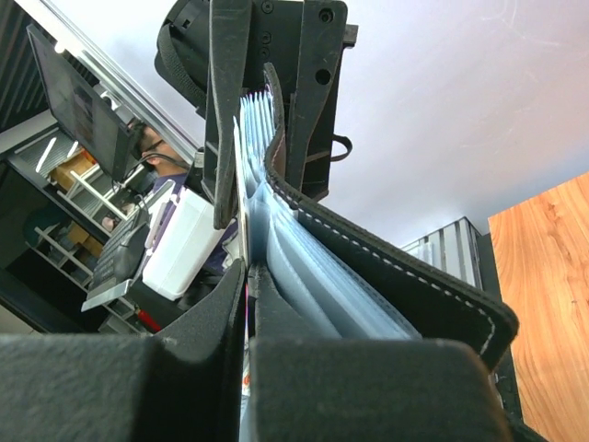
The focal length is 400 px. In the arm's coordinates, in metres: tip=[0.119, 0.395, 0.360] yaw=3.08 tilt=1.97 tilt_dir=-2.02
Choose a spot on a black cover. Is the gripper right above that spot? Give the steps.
Black cover: pixel (414, 285)
Spot straight below the gripper: below the image
Gap right in the image ≈ 0.045 m
Gap up in the image ≈ -0.058 m, after correcting for the viewing angle (in raw pixels, the point is above the landing spot)
Image right, in the arm's axes = (cos(yaw), sin(yaw)) = (cos(3.08), sin(3.08)) = (-0.998, 0.062)
Image up, in the arm's axes = (-sin(yaw), cos(yaw)) = (-0.062, -0.998)
Move = gap right × image right + gap up × image up = 0.045 × (-0.998, 0.062) + (-0.058) × (-0.062, -0.998) = (-0.041, 0.061) m
Goal = tip + move = (0.119, 0.395) + (-0.041, 0.061) = (0.078, 0.456) m
Length of the move = √((-0.041)² + 0.061²) = 0.073 m
Lined up (within 0.02 m)? 0.073 ≥ 0.02, so no
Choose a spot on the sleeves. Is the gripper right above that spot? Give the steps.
Sleeves: pixel (313, 276)
Spot straight below the gripper: below the image
Gap right in the image ≈ 0.027 m
Gap up in the image ≈ -0.050 m, after correcting for the viewing angle (in raw pixels, the point is above the landing spot)
Image right, in the arm's axes = (cos(yaw), sin(yaw)) = (cos(3.08), sin(3.08)) = (-0.998, 0.062)
Image up, in the arm's axes = (-sin(yaw), cos(yaw)) = (-0.062, -0.998)
Move = gap right × image right + gap up × image up = 0.027 × (-0.998, 0.062) + (-0.050) × (-0.062, -0.998) = (-0.024, 0.052) m
Goal = tip + move = (0.119, 0.395) + (-0.024, 0.052) = (0.095, 0.447) m
Length of the move = √((-0.024)² + 0.052²) = 0.057 m
Lined up (within 0.02 m)? 0.057 ≥ 0.02, so no
